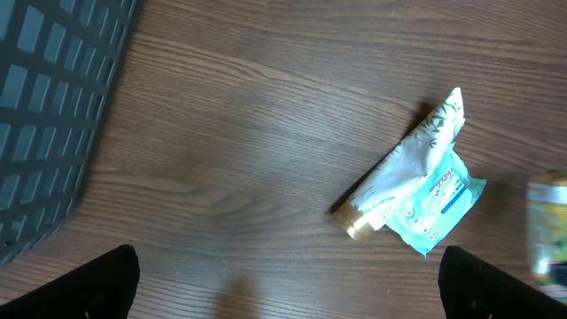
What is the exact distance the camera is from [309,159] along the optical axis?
35.9cm

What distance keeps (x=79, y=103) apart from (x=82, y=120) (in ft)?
0.082

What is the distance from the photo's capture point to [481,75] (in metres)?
0.377

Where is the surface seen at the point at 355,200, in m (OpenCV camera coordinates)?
(0.080, 0.046, 0.327)

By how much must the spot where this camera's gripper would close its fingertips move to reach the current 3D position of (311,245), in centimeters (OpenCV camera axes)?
(3.4, 7.3, 26.9)

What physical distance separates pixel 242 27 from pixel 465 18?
0.951 ft

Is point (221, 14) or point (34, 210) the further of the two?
point (221, 14)

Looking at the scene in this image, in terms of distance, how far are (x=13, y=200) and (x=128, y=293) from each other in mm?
196

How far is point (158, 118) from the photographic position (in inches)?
13.37

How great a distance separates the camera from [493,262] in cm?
38.9

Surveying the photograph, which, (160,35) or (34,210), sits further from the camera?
(160,35)

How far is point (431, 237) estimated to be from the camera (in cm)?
35.2

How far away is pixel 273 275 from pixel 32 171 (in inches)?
10.49

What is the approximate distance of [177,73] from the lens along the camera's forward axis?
339 millimetres

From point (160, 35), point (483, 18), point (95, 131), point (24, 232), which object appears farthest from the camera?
point (483, 18)

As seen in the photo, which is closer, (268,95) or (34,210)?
(34,210)

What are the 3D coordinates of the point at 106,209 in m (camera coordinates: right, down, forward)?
(-0.211, 0.058, 0.339)

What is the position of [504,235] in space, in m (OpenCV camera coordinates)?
(0.300, 0.102, 0.389)

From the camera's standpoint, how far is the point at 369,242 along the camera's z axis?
0.371 meters

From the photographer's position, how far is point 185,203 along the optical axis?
0.347m

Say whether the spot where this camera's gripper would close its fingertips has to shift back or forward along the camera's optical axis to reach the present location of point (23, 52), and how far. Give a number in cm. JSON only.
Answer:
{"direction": "forward", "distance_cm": 8.2}

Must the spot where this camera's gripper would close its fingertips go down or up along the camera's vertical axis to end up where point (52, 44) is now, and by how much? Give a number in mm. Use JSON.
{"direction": "up", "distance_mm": 116}

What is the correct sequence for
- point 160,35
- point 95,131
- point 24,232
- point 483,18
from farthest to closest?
point 483,18 → point 160,35 → point 95,131 → point 24,232

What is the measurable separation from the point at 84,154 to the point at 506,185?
1.714 ft

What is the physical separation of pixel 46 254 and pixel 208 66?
292 mm

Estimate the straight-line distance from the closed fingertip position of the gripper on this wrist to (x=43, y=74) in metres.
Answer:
0.222

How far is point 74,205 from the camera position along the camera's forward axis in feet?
1.063
